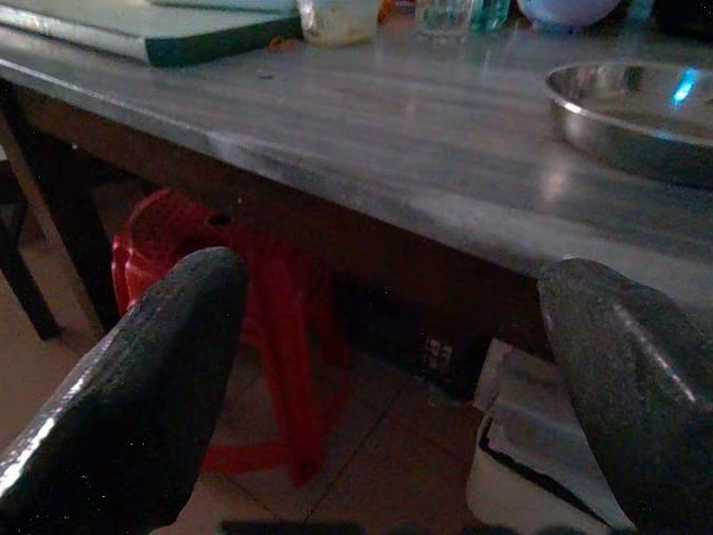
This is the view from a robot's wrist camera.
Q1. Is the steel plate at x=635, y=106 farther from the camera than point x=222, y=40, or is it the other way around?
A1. point x=222, y=40

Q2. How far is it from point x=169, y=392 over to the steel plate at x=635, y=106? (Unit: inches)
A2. 12.7 in

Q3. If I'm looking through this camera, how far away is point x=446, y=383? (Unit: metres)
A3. 0.989 m

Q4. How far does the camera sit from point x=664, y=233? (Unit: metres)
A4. 0.179 m

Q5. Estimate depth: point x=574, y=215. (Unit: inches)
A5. 7.4 in

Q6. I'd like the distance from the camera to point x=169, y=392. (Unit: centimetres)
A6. 6.3 cm

